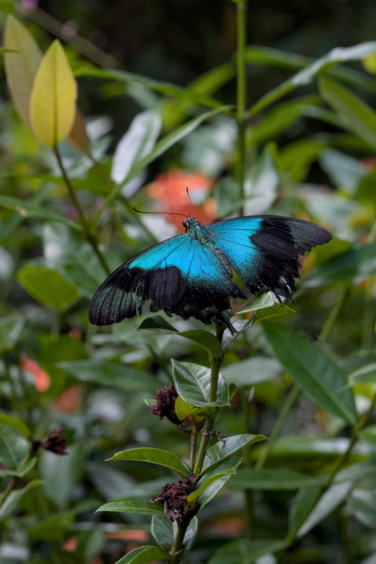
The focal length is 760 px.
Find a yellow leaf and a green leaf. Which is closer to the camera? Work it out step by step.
Yellow leaf: at (21, 64), depth ≈ 38.5 cm
Green leaf: at (152, 85), depth ≈ 42.9 cm
Depths: 38.5 < 42.9
Closer: yellow leaf
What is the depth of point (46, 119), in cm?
37.4
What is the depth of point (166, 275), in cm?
25.2
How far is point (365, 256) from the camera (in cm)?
42.5
